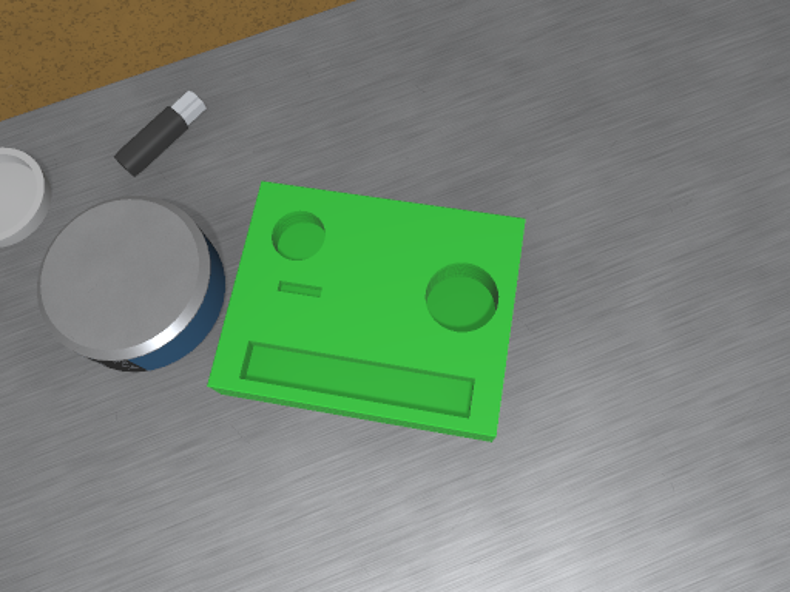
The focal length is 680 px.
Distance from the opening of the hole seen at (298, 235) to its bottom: 0.014 meters
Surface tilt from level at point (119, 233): 0°
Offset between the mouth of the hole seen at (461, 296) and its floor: 0.020 meters
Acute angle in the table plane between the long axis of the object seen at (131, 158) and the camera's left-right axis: 48°
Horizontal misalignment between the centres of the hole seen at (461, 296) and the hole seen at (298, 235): 0.087 meters
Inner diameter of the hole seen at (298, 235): 0.027 meters
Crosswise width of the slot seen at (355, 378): 0.019 meters
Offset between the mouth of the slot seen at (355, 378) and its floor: 0.010 meters
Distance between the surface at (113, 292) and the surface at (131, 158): 0.088 meters
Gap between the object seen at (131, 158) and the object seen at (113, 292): 0.027 meters
